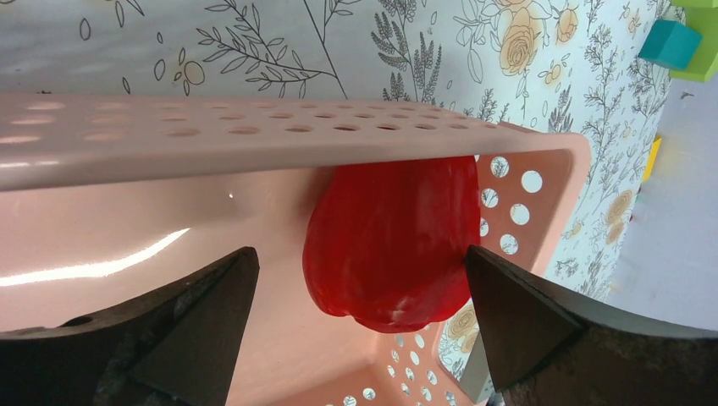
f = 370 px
Q1. Looking at this photo, what's the depth of pixel <650, 286>?
A1. About 45.3 cm.

Q2. Looking at this photo, what's the depth of pixel <101, 50>?
A2. About 11.4 cm.

Q3. Looking at this photo, what's the depth of pixel <618, 162>?
A3. About 32.2 cm.

Q4. Looking at this photo, what's the depth of pixel <256, 345>?
A4. About 20.5 cm.

Q5. Looking at this photo, what's the depth of pixel <396, 58>?
A5. About 16.7 cm.

Q6. Looking at this photo, what's the depth of pixel <308, 251>?
A6. About 15.9 cm.

Q7. Distance of pixel <619, 316> from the lens?
A7. About 7.6 cm.

Q8. So how far is pixel <650, 286> from pixel <256, 345>?
A8. About 48.8 cm.

